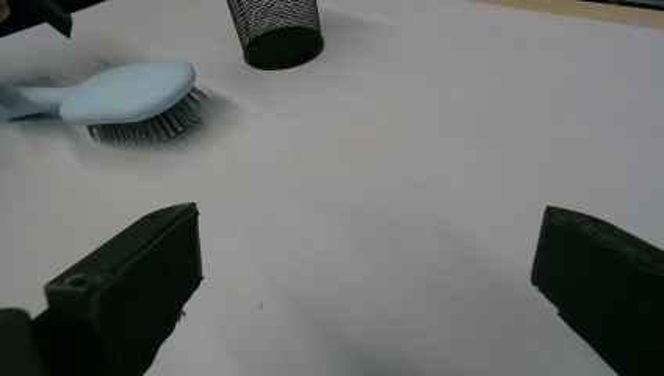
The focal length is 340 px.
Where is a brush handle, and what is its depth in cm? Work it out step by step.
Location: (25, 101)
Endpoints: (35, 88), (35, 113)
Size in the image = 113 - 88 = 25 px
Real size: about 2.2 cm
Distance = focal length * real size / size in the image = 340 * 2.2 / 25 = 29.9 cm
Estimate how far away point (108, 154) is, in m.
0.270
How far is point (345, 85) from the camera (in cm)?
29.1
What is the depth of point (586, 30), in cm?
30.6
